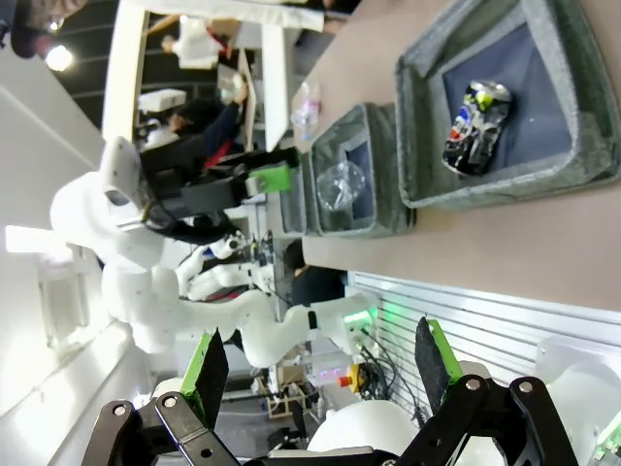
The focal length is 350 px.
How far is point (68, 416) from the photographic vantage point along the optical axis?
2139mm

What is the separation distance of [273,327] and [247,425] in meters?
3.767

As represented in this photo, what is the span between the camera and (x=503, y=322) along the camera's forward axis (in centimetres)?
56.1

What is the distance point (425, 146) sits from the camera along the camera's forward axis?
18.67 inches

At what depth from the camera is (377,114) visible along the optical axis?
1.812ft

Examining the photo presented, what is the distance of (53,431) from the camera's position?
1.836 m

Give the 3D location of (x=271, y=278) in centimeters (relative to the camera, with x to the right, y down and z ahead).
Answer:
(-25.6, 26.2, 249.4)

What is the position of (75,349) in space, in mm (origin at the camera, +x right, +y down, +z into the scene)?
(-2142, 995, 2668)

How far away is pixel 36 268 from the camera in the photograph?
218.6 cm

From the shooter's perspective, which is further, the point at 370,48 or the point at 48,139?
the point at 48,139

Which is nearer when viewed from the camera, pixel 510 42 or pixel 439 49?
pixel 510 42

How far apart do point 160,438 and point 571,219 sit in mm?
378

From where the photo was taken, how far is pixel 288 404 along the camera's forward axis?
4.179 m

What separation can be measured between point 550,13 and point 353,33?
0.598 meters

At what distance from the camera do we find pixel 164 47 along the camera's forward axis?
451.9 centimetres

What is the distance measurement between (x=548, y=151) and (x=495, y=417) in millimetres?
325

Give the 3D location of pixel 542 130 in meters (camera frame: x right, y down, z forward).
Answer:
(0.248, -0.116, 0.302)

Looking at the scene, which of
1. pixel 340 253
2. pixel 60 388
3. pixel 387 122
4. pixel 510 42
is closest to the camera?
pixel 510 42

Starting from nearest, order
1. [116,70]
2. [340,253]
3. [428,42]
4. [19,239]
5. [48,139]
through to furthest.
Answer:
[428,42] < [340,253] < [19,239] < [48,139] < [116,70]

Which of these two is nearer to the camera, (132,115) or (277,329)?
(277,329)

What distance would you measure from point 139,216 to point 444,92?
0.433 metres

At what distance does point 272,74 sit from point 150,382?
4.938 meters

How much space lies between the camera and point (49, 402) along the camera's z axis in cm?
191.5
